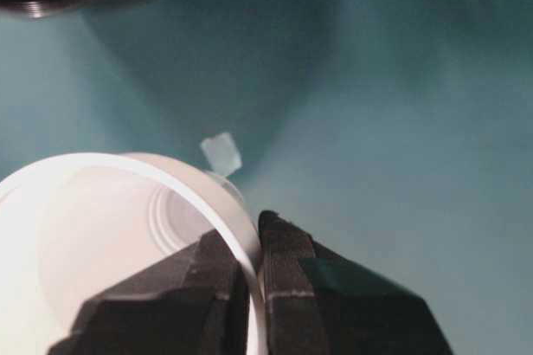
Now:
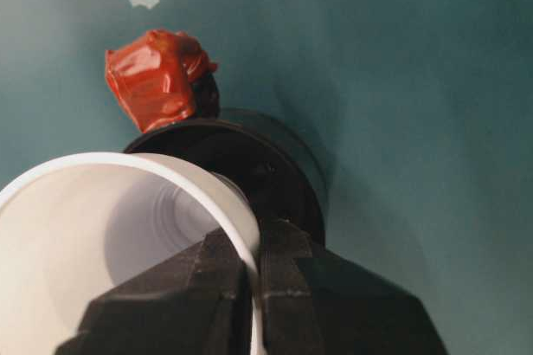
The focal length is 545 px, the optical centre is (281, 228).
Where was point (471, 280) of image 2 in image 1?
[382, 20]
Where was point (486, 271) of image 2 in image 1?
[398, 8]
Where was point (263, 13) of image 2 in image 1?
out of view
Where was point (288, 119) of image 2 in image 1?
out of view
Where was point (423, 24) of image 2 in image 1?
out of view
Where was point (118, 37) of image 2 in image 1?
out of view
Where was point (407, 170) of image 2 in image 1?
out of view
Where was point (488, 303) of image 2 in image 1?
[403, 48]
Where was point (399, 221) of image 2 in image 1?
out of view
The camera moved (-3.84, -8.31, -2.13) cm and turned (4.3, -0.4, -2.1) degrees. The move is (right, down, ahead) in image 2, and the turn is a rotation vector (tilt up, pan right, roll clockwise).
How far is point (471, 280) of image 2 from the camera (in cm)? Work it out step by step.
Same point in image 1: (382, 20)
Lens distortion: small
Corrected for the turn = (382, 20) rotated by (-4.3, 0.4, 2.1) degrees = (390, 69)
Parallax in y = 69 - 280 = -211 px
Pixels from centre = 69 - 228 = -159 px
Depth = (focal length · move down - pixels from centre · move ahead) / parallax = (545 · (-8.31) - (-159) · (-2.13)) / (-211) = (-4528.95 - 338.67) / (-211) = -4867.62 / (-211) = 23.1 cm
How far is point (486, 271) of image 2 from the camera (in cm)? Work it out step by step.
Same point in image 1: (398, 8)
Lens distortion: small
Corrected for the turn = (398, 8) rotated by (-4.3, 0.4, 2.1) degrees = (406, 58)
Parallax in y = 58 - 271 = -213 px
Pixels from centre = 58 - 228 = -170 px
Depth = (focal length · move down - pixels from centre · move ahead) / parallax = (545 · (-8.31) - (-170) · (-2.13)) / (-213) = (-4528.95 - 362.1) / (-213) = -4891.05 / (-213) = 23.0 cm
